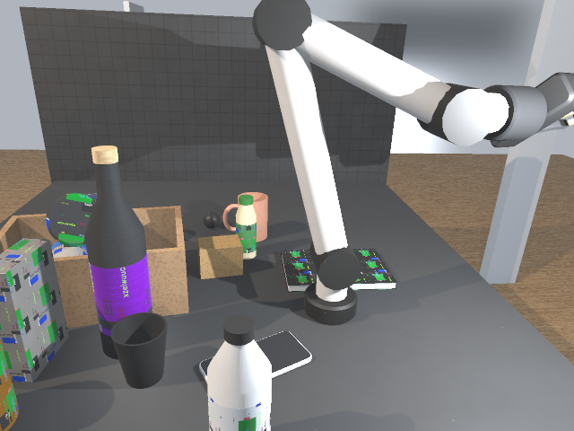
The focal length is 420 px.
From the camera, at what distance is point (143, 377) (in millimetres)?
550

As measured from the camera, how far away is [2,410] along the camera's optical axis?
0.475m

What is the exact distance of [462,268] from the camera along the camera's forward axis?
0.898 metres

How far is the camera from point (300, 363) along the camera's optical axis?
606 mm

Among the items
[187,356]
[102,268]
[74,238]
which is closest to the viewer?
[102,268]

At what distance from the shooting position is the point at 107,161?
20.56 inches

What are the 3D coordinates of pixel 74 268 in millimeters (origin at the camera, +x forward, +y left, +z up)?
(637, 321, -79)

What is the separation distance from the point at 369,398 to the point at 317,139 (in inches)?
14.09

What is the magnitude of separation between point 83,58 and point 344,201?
2.832ft

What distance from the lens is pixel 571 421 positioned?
1.755 ft

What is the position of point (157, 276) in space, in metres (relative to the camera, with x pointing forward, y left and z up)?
(0.678, 0.209, -0.097)

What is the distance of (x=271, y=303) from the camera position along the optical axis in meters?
0.754

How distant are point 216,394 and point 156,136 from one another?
106.4 cm

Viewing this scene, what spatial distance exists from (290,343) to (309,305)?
3.35 inches

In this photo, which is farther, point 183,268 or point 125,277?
point 183,268

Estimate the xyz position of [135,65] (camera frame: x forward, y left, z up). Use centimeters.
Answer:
(123.6, 44.4, 43.8)

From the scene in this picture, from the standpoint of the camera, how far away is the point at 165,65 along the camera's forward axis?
4.082 ft

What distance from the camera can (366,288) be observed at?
0.807 m

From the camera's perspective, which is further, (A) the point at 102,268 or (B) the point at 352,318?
(B) the point at 352,318

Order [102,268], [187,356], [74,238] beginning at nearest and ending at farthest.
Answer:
[102,268], [187,356], [74,238]

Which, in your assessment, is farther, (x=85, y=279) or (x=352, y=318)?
(x=352, y=318)

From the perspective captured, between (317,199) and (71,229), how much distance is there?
0.399 metres

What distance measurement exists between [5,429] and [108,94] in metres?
1.005
